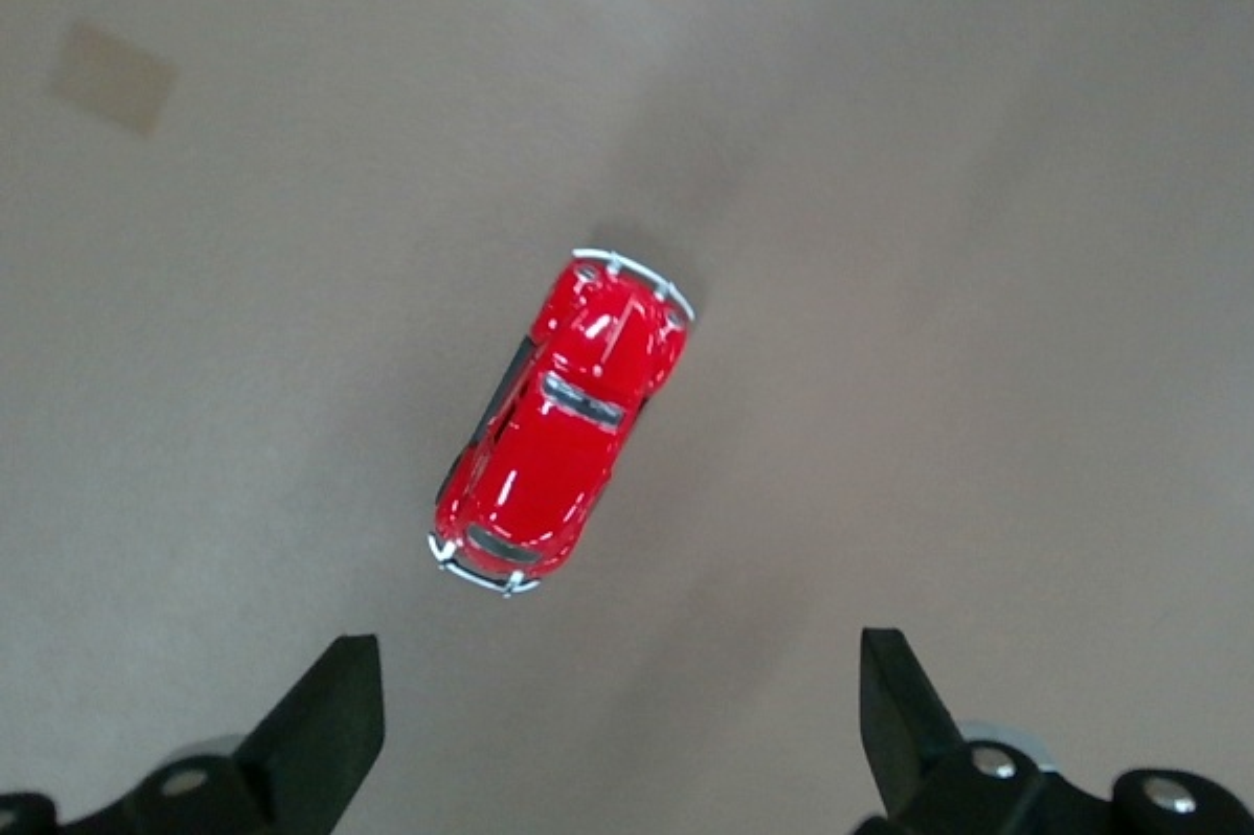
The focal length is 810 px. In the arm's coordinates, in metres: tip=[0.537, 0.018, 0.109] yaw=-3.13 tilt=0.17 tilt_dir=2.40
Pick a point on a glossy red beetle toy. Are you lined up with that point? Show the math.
Glossy red beetle toy: at (518, 494)
Going straight down, the gripper lands at: (606, 489)
Offset right in the picture ≈ -0.026 m
Offset up in the picture ≈ 0.000 m
Picture right, in the arm's axes = (cos(yaw), sin(yaw)) = (cos(-3.13), sin(-3.13)) = (-1.000, -0.012)
Picture up, in the arm's axes = (-sin(yaw), cos(yaw)) = (0.012, -1.000)
Move = offset right · picture right + offset up · picture up = -0.026 · (-1.000, -0.012) + 0.000 · (0.012, -1.000) = (0.026, 0.000) m
Goal = tip + move = (0.537, 0.018) + (0.026, 0.000) = (0.563, 0.018) m
Distance to move = √(0.026² + 0.000²) = 0.026 m
Lined up (within 0.02 m)? 0.026 ≥ 0.02, so no
